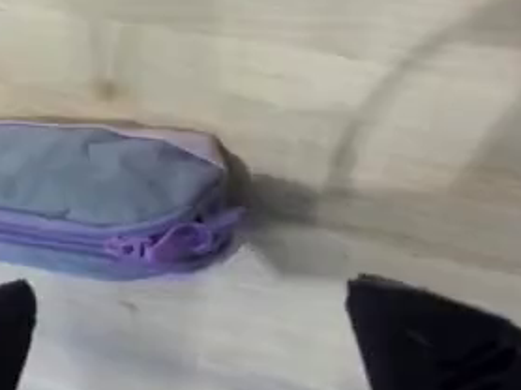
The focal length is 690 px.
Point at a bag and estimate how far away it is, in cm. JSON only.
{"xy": [38, 194], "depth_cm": 32.6}
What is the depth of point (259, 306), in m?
0.396
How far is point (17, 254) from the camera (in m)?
0.348
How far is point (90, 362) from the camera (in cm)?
44.4
